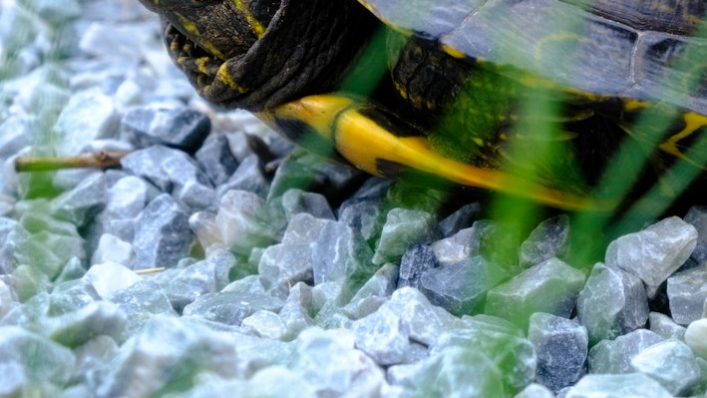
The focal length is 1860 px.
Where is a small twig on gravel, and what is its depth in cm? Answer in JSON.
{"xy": [68, 162], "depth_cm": 46.9}
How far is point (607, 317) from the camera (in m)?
0.39
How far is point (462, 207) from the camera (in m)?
0.44
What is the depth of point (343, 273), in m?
0.41
